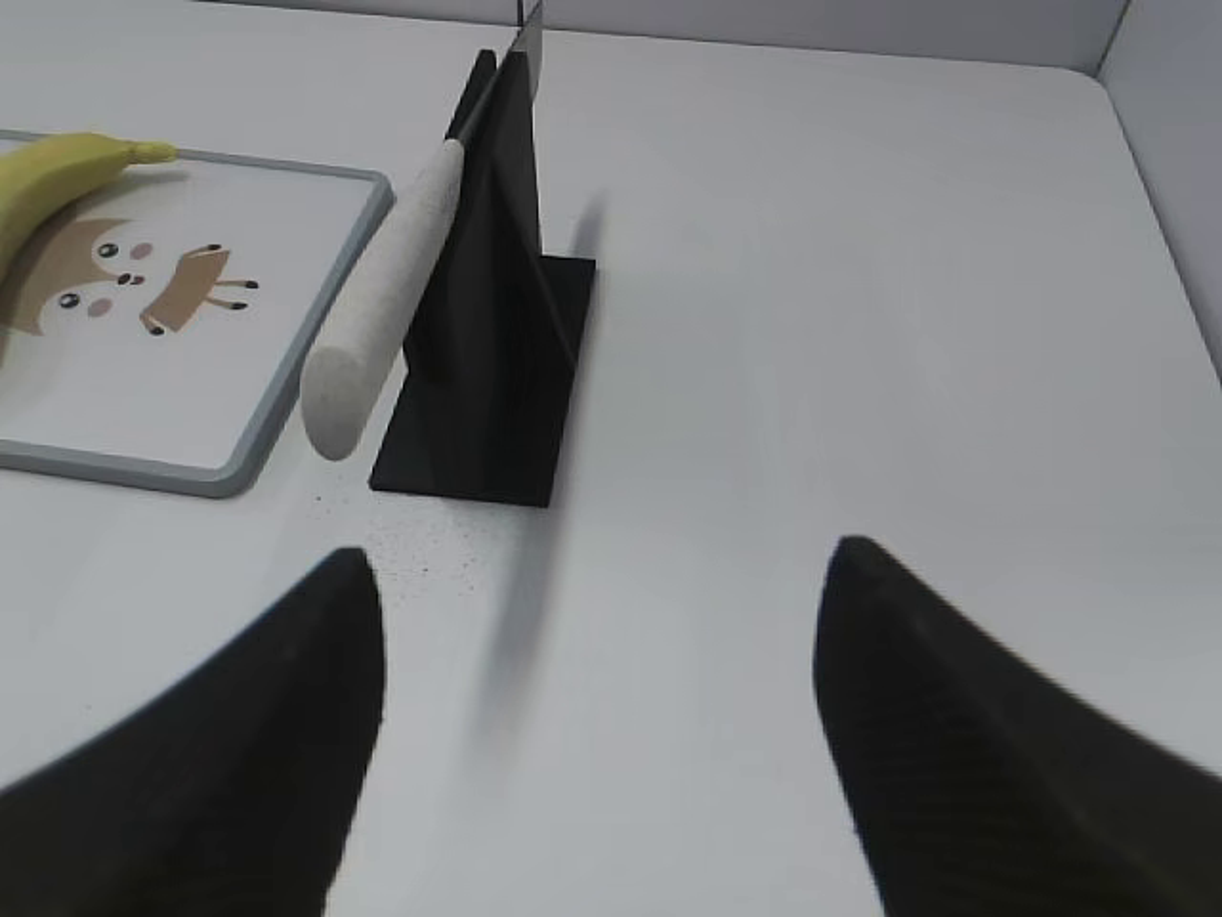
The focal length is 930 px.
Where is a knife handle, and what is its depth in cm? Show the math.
Pixel: (350, 362)
Endpoints: (348, 279), (414, 310)
Size in the image = √((414 − 348)² + (310 − 279)²) = 73 px
Actual size ≈ 2.1 cm
Depth = focal length × actual size / size in the image = 930 × 2.1 / 73 = 26.8 cm
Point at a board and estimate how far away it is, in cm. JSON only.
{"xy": [163, 310], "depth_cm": 46.7}
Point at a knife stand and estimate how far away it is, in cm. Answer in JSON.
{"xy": [493, 339], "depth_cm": 39.7}
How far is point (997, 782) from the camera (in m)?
0.074
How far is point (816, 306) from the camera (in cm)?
48.5
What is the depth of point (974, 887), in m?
0.078
